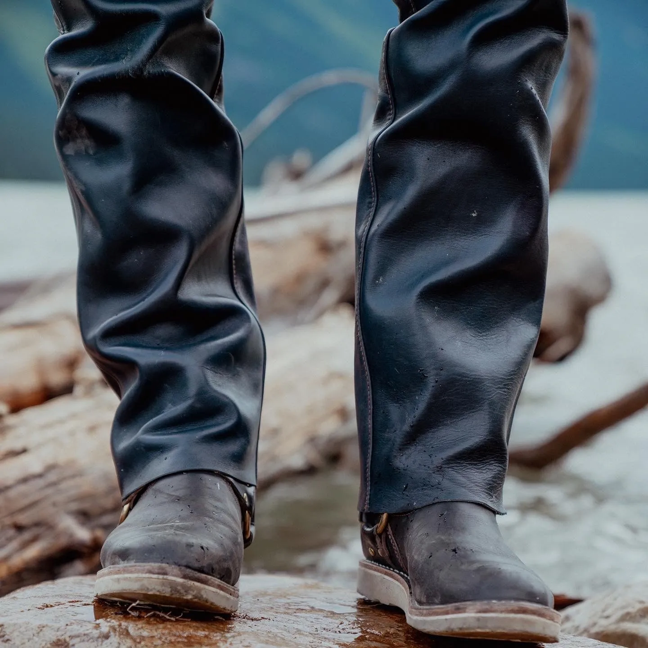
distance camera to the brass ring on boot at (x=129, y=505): 103.2 cm
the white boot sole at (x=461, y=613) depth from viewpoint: 92.2 cm
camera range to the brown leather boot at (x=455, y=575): 94.2 cm
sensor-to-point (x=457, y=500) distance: 99.2 cm
